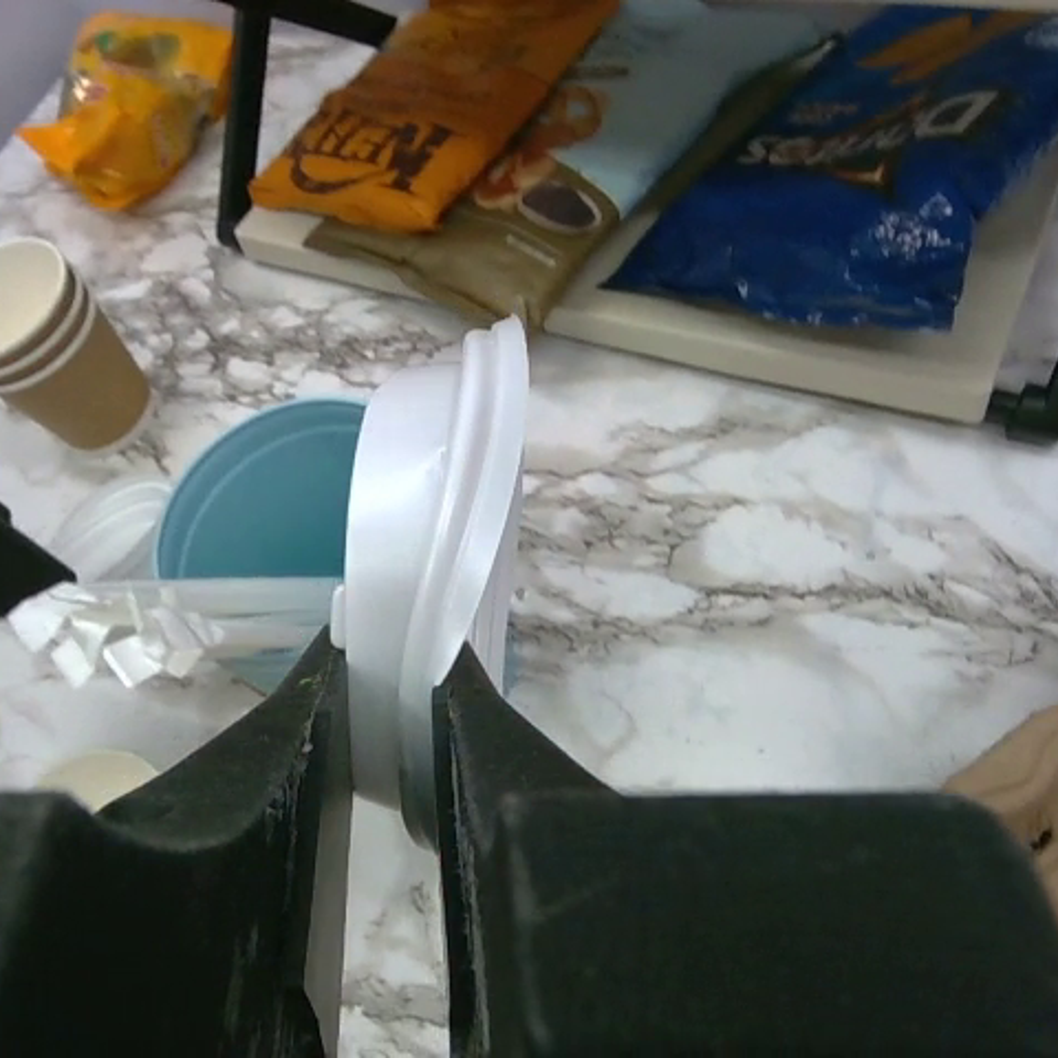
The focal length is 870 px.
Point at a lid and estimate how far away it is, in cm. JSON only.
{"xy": [433, 508], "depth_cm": 12.8}
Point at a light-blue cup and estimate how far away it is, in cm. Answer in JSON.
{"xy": [256, 508], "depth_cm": 35.4}
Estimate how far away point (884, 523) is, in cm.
40.7
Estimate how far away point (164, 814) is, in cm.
7.3
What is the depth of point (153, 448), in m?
0.555
